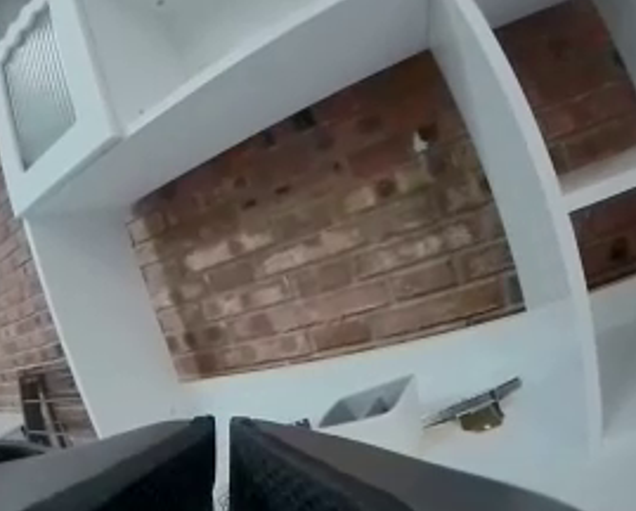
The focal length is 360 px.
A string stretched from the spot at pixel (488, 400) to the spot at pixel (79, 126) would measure 675 millimetres.
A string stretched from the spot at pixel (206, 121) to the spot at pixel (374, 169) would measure 312 millimetres.
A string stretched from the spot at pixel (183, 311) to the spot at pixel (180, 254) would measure 139 millimetres.
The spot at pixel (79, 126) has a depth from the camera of 407 millimetres.
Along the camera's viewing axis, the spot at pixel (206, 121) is 477 millimetres out.
